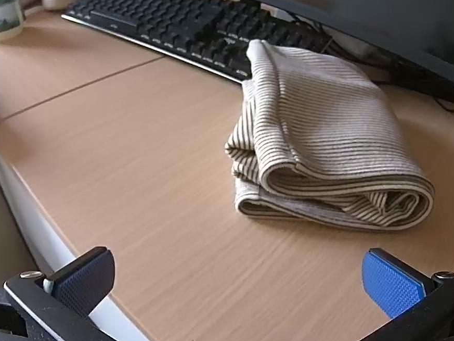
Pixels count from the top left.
which way does the beige striped garment at x=319, y=136 need to move to get to the black keyboard at x=183, y=22? left or right?

left

If the robot picked up the black keyboard at x=183, y=22 and carried it to the beige striped garment at x=319, y=136, would that object end up farther from the camera or closer to it than where it started?

closer

Is the beige striped garment at x=319, y=136 broader than 9 cm?

yes

Assuming the black keyboard at x=183, y=22 stays put, should the beige striped garment at x=319, y=136 be carried down or up in the picture to reach it?

up

